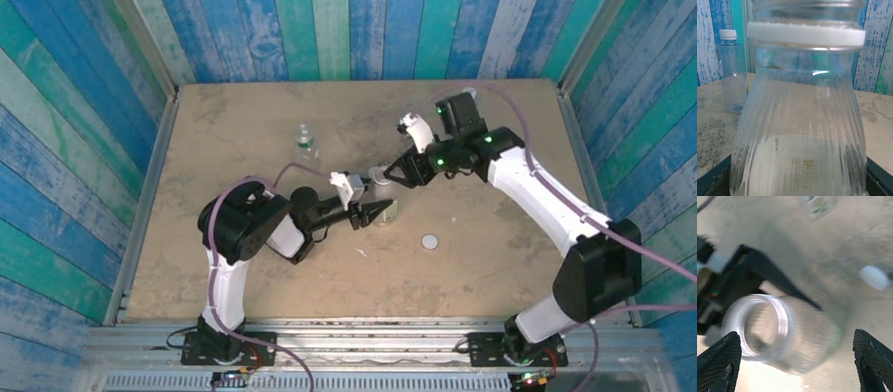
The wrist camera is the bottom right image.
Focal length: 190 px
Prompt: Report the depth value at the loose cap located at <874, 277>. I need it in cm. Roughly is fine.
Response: 28 cm

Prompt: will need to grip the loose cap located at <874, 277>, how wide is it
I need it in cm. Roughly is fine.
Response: 3 cm

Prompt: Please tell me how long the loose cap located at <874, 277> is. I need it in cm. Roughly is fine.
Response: 4 cm

